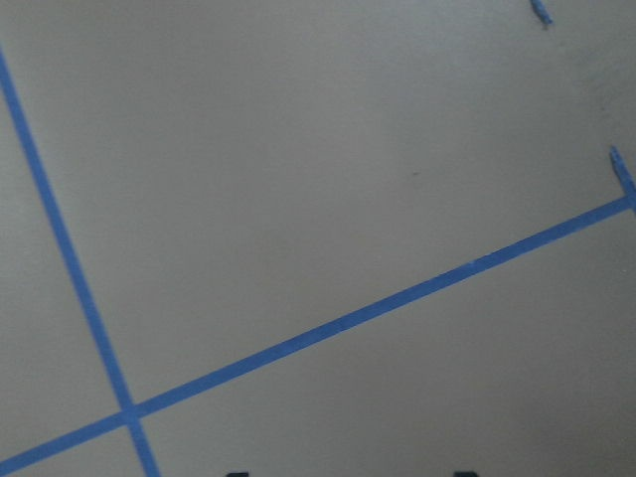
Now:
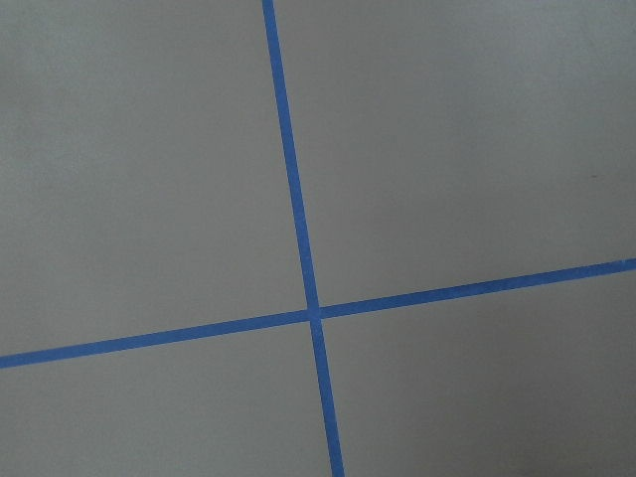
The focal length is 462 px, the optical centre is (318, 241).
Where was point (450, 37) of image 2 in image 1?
[219, 54]
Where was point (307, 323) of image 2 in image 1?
[124, 428]
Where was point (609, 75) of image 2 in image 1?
[408, 54]
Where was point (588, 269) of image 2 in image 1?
[434, 282]
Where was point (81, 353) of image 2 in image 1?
out of view
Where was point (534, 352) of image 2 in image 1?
[393, 394]
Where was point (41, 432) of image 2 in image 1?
out of view
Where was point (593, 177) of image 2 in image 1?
[415, 175]
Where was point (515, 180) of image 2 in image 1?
[328, 200]
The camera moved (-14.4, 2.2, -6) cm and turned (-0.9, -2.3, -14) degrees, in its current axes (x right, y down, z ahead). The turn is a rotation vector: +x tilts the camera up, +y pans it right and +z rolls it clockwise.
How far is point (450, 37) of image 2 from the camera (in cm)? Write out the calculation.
Same point in image 1: (219, 54)
Lens distortion: small
Without the rotation = (219, 54) rotated by (0.9, 2.3, 14) degrees = (286, 30)
Disparity in x = 286 − 450 = -164 px
Pixels from centre = 286 − 318 = -32 px
Depth = (focal length × move right − pixels from centre × move ahead) ÷ disparity = (462 × (-14.4) − (-32) × (-6)) ÷ (-164) = (-6652.8 − 192) ÷ (-164) = -6844.8 ÷ (-164) = 41.7 cm
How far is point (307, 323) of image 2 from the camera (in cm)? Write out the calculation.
Same point in image 1: (124, 428)
Lens distortion: small
Without the rotation = (124, 428) rotated by (0.9, 2.3, 14) degrees = (109, 368)
Disparity in x = 109 − 307 = -198 px
Pixels from centre = 109 − 318 = -209 px
Depth = (focal length × move right − pixels from centre × move ahead) ÷ disparity = (462 × (-14.4) − (-209) × (-6)) ÷ (-198) = (-6652.8 − 1254) ÷ (-198) = -7906.8 ÷ (-198) = 39.9 cm
